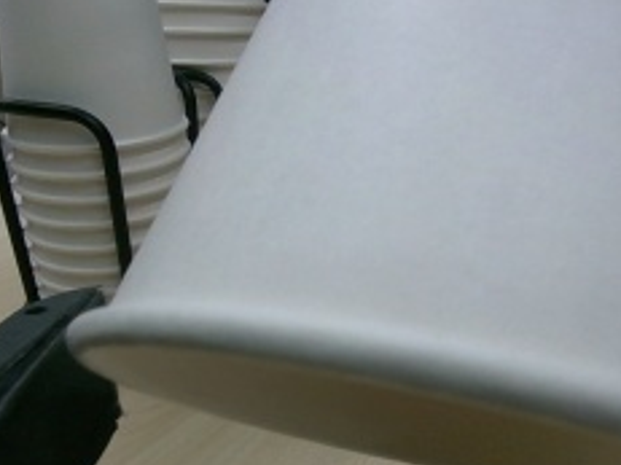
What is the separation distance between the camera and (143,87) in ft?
0.90

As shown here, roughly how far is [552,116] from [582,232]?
0.01 metres

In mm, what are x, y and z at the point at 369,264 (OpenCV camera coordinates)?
(5, 3, 50)

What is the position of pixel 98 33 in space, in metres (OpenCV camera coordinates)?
(-0.090, -0.084, 0.258)

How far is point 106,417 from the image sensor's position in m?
0.08

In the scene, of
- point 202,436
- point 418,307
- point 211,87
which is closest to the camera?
point 418,307

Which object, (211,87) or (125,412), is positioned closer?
(125,412)

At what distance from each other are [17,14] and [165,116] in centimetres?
7.2

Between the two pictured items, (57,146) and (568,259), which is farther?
(57,146)

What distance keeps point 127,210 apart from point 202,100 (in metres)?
0.09

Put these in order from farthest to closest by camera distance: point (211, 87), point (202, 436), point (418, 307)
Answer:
point (211, 87) > point (202, 436) > point (418, 307)

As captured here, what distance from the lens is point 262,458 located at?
242 mm

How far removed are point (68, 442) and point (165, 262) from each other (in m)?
0.03

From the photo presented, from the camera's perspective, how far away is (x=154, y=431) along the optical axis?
0.26m

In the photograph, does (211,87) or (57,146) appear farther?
(211,87)

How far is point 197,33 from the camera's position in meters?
0.33

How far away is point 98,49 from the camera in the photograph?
0.849 feet

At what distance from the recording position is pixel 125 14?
0.862 ft

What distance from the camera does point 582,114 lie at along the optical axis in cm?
5.4

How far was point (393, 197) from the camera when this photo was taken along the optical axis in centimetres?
5.3

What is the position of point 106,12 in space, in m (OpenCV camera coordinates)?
(-0.086, -0.093, 0.257)
